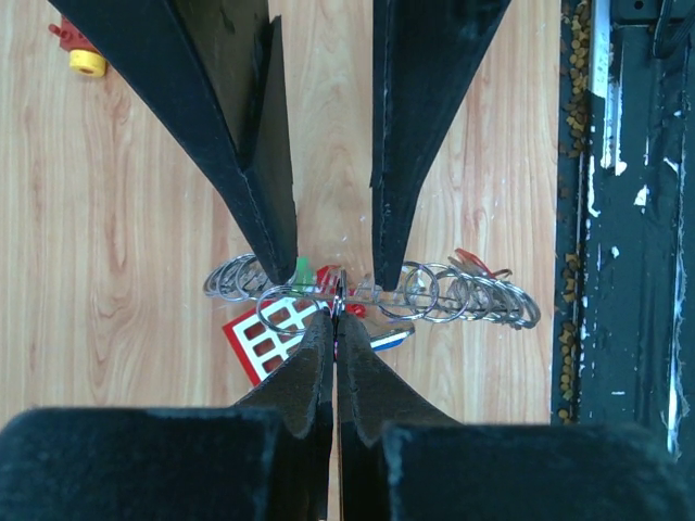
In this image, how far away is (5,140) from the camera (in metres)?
0.421

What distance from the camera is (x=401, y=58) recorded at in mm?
74

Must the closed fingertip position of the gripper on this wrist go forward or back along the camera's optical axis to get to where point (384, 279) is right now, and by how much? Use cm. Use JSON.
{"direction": "back", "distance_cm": 2.3}

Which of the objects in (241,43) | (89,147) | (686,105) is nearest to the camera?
(241,43)

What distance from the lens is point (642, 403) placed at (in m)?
0.346

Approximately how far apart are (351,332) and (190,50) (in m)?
0.076

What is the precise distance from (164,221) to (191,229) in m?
0.026

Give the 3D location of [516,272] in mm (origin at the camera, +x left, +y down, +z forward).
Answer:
(-129, 10, 360)

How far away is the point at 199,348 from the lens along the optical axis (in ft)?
1.291

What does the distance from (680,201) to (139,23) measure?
1.269 ft

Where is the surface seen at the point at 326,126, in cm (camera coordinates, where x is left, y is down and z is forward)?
(1.7, -10.8, 38.0)

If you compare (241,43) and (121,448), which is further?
(241,43)

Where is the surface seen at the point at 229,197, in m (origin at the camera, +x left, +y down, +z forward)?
(0.025, -0.014, 0.100)

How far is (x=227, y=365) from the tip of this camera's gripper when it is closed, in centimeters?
26.9

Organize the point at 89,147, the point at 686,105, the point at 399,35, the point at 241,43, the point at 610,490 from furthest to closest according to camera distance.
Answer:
1. the point at 89,147
2. the point at 686,105
3. the point at 241,43
4. the point at 399,35
5. the point at 610,490

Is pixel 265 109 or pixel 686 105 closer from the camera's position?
pixel 265 109

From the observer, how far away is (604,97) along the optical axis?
13.88 inches

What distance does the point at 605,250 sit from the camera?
13.86 inches

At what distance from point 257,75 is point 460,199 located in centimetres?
28.5

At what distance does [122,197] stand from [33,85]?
136 mm

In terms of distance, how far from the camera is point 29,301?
0.416 metres

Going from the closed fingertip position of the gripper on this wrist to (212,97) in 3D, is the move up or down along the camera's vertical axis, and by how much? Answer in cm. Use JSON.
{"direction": "up", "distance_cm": 4.6}

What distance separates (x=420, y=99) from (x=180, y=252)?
35.2 centimetres

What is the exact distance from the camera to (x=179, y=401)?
396 mm

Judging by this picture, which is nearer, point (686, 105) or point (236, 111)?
point (236, 111)

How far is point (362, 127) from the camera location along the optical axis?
377 mm

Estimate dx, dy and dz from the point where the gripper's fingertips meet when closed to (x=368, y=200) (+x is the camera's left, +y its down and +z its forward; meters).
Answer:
(-0.020, -0.067, 0.227)
